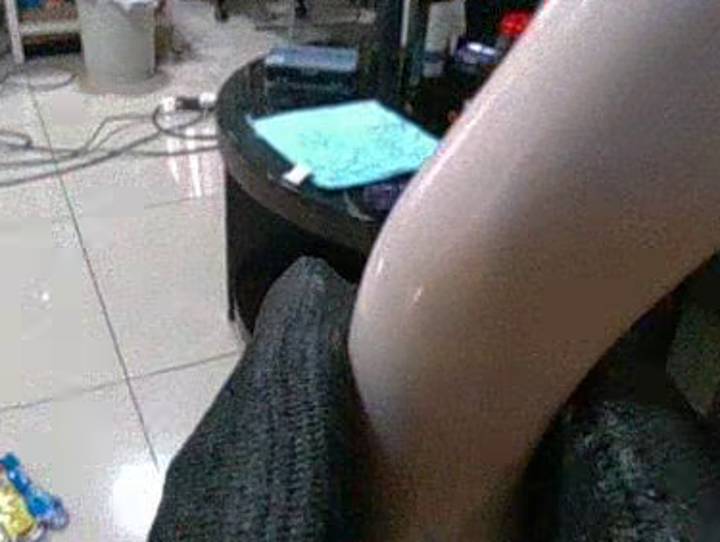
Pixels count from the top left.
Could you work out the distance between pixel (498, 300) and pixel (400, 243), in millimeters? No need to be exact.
Close to 12 mm.
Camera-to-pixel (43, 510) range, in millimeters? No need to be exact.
The depth is 1039 mm.
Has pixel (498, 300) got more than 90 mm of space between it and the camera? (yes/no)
No
